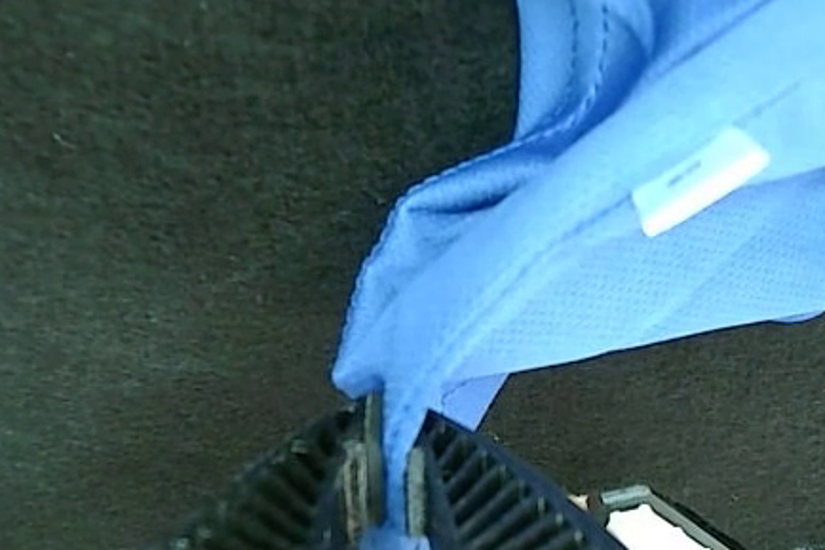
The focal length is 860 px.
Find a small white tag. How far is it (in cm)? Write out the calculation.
Pixel: (698, 174)
Opposite edges: (639, 221), (755, 142)
Size in the image = sqrt((755 - 639)**2 + (221 - 142)**2) = 140 px
Actual size ~ 2.2 cm
Depth = focal length * actual size / size in the image = 860 * 2.2 / 140 = 13.5 cm
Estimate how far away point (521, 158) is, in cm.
14.5
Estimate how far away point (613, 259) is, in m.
0.151
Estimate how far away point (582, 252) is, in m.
0.144
